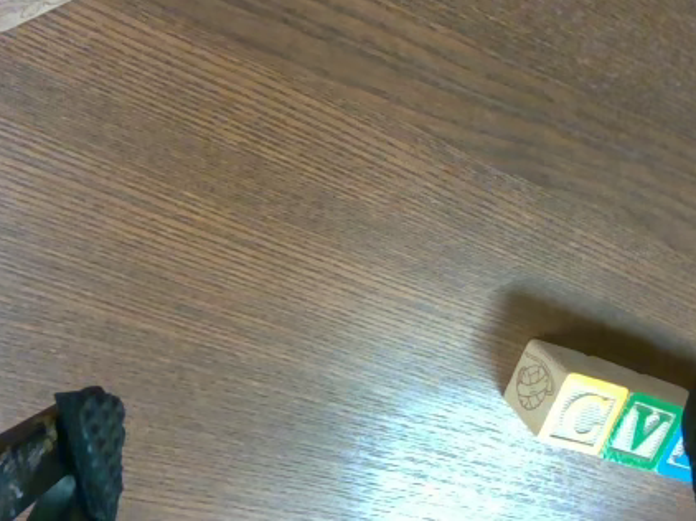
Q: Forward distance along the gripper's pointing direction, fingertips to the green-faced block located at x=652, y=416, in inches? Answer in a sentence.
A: Only counting the approach direction, the green-faced block located at x=652, y=416 is forward of the fingertip plane by 3.3 inches.
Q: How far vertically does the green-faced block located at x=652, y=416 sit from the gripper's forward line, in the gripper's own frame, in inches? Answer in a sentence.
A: The vertical component of the green-faced block located at x=652, y=416's offset from the gripper axis, in the wrist image, is 3.5 inches down.
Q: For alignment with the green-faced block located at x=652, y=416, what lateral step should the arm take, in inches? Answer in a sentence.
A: The horizontal offset in the image from the tool tip to the green-faced block located at x=652, y=416 is 4.1 inches to the right.
